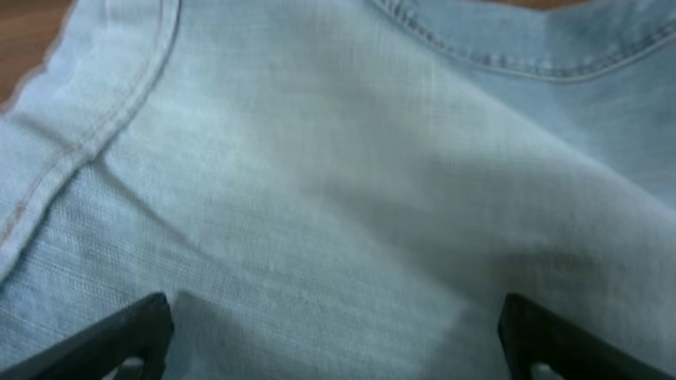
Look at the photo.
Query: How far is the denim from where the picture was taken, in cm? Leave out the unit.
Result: 12.5
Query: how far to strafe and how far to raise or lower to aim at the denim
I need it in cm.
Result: 0.1 to the left, 2.5 up
